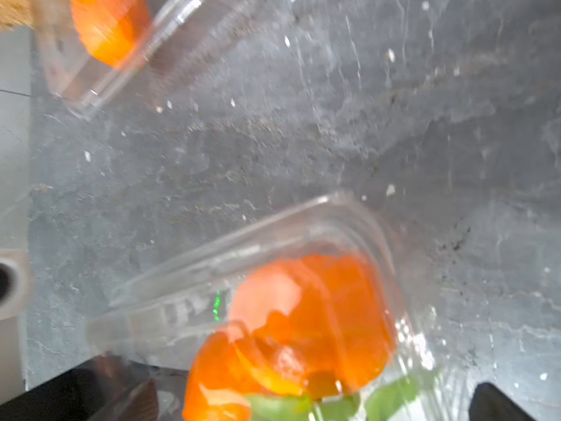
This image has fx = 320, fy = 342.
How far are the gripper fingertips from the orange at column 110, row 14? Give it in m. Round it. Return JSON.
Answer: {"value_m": 0.27}
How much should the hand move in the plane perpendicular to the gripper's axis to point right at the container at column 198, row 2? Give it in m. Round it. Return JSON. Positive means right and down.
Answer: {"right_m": -0.09, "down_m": -0.11}
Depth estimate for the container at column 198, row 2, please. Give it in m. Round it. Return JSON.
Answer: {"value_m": 0.24}
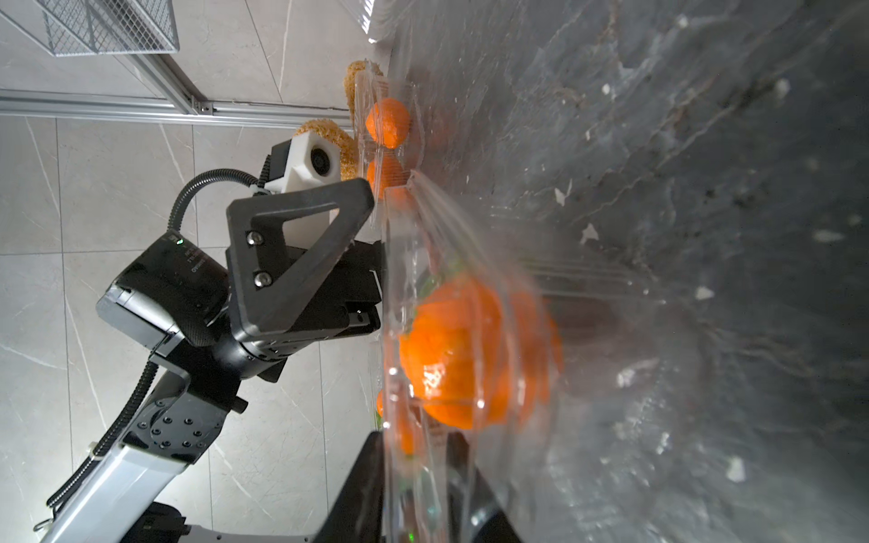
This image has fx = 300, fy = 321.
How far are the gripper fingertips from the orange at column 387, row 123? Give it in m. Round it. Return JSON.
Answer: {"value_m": 0.36}
